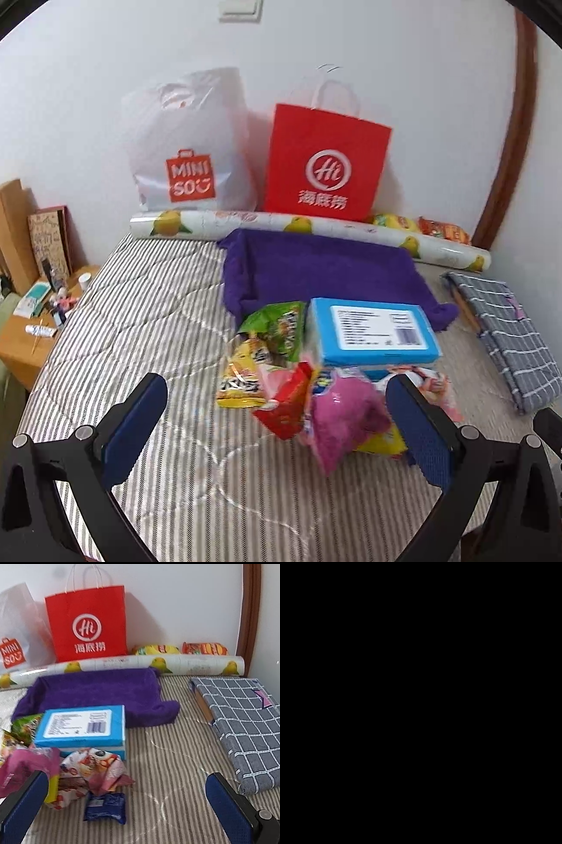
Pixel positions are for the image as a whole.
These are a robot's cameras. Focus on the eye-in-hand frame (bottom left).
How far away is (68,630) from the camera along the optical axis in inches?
20.07

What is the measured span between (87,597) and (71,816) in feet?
1.709

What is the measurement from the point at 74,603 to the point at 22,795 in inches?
20.75

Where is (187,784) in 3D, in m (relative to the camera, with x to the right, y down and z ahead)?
(0.078, 0.126, 0.278)

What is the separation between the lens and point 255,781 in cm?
24.4

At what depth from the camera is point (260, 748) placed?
0.991ft

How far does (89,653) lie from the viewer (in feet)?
1.838

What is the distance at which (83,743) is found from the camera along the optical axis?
0.941ft

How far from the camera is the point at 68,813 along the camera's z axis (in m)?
0.233

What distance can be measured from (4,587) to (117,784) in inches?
29.74

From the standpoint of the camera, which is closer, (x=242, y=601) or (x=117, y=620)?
(x=117, y=620)

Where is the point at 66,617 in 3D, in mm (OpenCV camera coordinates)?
(-207, -256, 484)

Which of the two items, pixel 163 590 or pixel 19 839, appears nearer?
pixel 19 839

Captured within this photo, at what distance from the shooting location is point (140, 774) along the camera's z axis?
0.296 meters

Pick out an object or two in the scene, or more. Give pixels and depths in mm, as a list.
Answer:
- purple towel-lined tray [92, 690]: 502 mm
- grey-striped quilted bed [169, 833]: 214 mm
- dark blue wrapped biscuit pack [105, 807]: 229 mm

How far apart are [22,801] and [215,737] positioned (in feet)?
1.198

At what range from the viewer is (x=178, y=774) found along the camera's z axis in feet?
0.963
